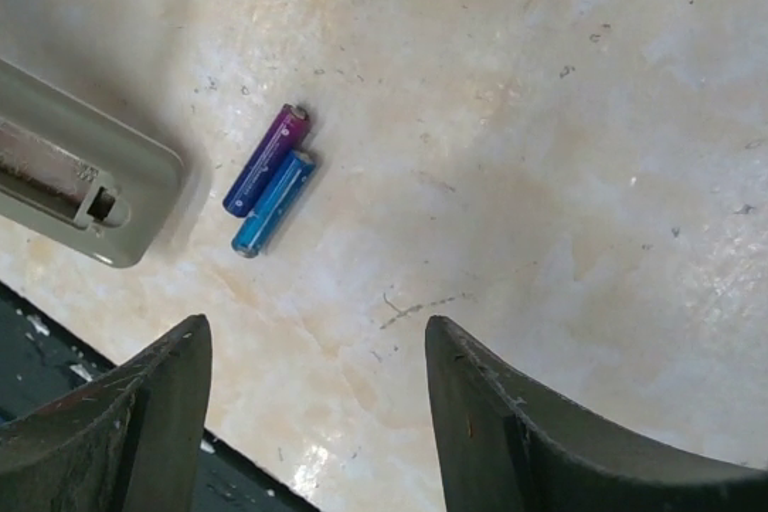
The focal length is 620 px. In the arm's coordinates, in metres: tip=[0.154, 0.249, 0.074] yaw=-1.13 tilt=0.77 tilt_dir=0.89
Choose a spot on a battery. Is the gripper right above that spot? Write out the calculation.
Battery: pixel (291, 125)
Spot straight below the gripper: (394, 271)
Error right in the picture ≈ -0.034 m
Error up in the picture ≈ 0.048 m
Picture right, in the arm's axes = (cos(yaw), sin(yaw)) = (cos(-1.13), sin(-1.13)) = (0.427, -0.904)
Picture up, in the arm's axes = (-sin(yaw), cos(yaw)) = (0.904, 0.427)
Move = error right × picture right + error up × picture up = -0.034 × (0.427, -0.904) + 0.048 × (0.904, 0.427) = (0.029, 0.051) m
Goal = tip + move = (0.154, 0.249) + (0.029, 0.051) = (0.183, 0.300) m
Distance to move = √(0.029² + 0.051²) = 0.059 m
Lined up (within 0.02 m)? 0.059 ≥ 0.02, so no
